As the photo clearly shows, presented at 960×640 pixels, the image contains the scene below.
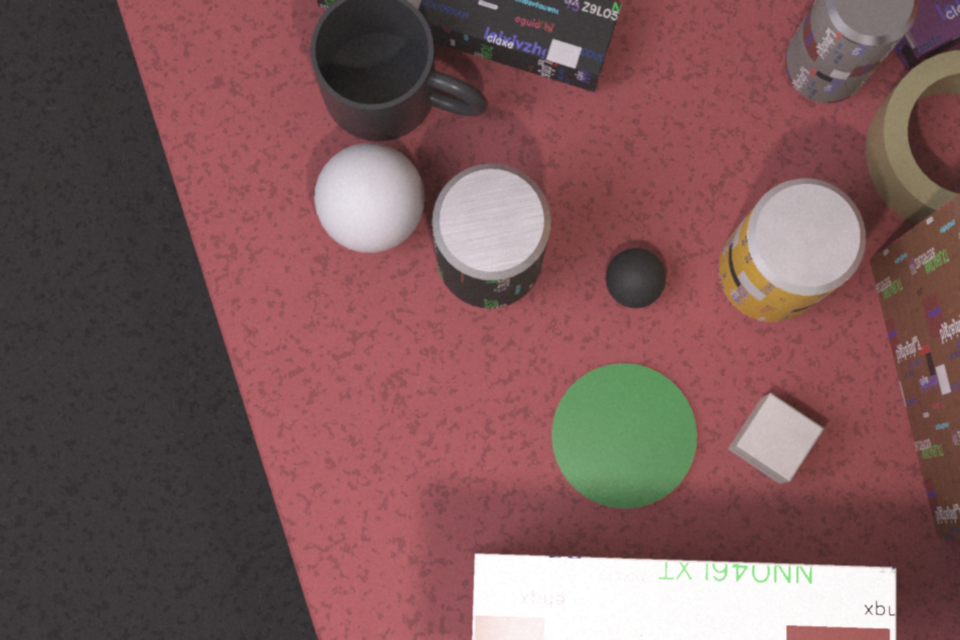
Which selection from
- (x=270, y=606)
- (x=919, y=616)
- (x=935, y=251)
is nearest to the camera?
(x=935, y=251)

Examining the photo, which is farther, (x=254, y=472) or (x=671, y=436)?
(x=254, y=472)

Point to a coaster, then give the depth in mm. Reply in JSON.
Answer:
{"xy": [624, 435], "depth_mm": 1058}

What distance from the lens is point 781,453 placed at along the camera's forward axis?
1023mm

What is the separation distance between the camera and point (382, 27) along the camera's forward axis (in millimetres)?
1080

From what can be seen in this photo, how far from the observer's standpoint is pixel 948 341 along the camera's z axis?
0.948m

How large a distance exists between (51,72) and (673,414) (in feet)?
3.221

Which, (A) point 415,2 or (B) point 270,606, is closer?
(A) point 415,2

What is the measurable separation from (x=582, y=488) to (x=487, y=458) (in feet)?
0.200

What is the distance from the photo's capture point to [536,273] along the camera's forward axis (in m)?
1.024

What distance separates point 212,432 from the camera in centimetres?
174.8

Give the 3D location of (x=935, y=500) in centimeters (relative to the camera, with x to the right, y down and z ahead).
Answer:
(27.5, 10.9, 104.1)

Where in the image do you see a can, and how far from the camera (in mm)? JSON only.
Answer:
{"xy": [844, 45], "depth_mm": 974}

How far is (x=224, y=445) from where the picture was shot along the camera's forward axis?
174.6 centimetres

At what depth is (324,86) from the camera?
1010 millimetres

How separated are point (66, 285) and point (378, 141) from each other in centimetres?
77.5

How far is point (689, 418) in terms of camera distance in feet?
3.477

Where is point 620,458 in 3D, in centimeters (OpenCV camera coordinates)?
(8.6, 8.5, 105.6)

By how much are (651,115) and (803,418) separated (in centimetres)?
21.5
